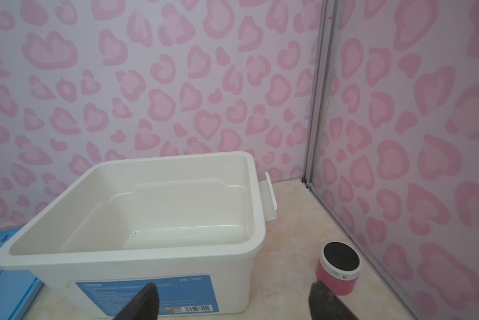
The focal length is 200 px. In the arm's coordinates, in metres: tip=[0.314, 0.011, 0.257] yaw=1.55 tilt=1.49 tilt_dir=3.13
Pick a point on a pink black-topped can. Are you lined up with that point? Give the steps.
Pink black-topped can: at (338, 267)
Where the gripper would land if lowered vertically: below the image
Error right in the image ≈ 0.150 m
Error up in the image ≈ 0.142 m
Image right, in the arm's axes = (cos(yaw), sin(yaw)) = (cos(1.55), sin(1.55)) = (0.021, 1.000)
Image up, in the arm's axes = (-sin(yaw), cos(yaw)) = (-1.000, 0.021)
Move = error right * image right + error up * image up = 0.150 * (0.021, 1.000) + 0.142 * (-1.000, 0.021) = (-0.139, 0.153) m
Target = tip + move = (0.314, 0.011) + (-0.139, 0.153) = (0.175, 0.164) m
Length of the move = sqrt((-0.139)^2 + 0.153^2) = 0.207 m
Lined up (within 0.02 m)? 0.207 >= 0.02, so no
